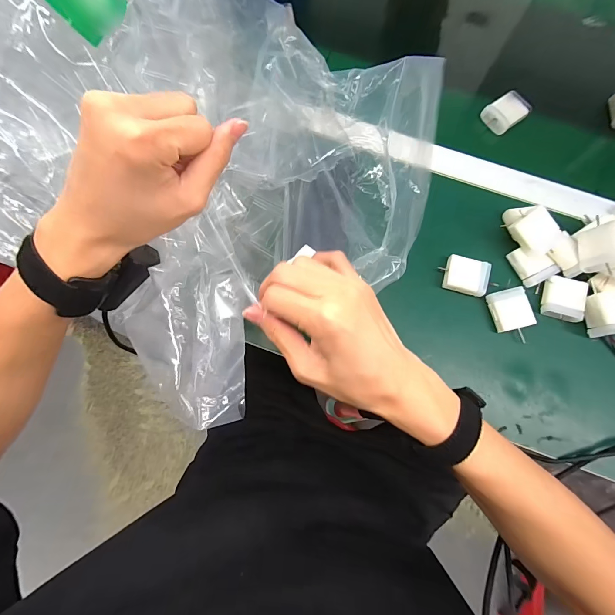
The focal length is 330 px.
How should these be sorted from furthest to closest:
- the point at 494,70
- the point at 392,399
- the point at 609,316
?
1. the point at 494,70
2. the point at 609,316
3. the point at 392,399

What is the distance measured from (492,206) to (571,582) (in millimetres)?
371

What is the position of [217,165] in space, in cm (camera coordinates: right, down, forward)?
(-6.2, -9.8, 22.9)

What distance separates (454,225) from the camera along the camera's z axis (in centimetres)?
41.2

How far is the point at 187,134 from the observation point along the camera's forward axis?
0.204 metres

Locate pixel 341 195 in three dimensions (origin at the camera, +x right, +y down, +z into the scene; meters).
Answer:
(0.035, -0.115, 0.342)

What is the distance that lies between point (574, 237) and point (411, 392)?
0.323 meters

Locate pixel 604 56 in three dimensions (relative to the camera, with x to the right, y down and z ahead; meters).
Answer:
(1.021, -0.861, 1.137)

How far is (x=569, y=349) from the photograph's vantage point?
386 mm

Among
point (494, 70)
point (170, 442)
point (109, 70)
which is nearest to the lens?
point (109, 70)

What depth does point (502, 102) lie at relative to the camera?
46.1cm

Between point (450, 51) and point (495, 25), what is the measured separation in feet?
0.576

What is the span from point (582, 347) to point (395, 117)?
0.346m

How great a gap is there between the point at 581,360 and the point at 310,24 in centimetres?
260.0

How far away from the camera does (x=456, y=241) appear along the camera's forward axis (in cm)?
41.4

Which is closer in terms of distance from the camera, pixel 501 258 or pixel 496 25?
pixel 501 258

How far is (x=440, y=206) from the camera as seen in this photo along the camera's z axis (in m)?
0.408

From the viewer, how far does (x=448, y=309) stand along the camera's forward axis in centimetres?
41.1

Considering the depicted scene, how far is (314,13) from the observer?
82.21 inches

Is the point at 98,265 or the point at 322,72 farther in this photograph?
the point at 322,72

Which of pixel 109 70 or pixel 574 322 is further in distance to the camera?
pixel 574 322

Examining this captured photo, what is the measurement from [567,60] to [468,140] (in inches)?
31.53

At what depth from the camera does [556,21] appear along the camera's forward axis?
1.224 m
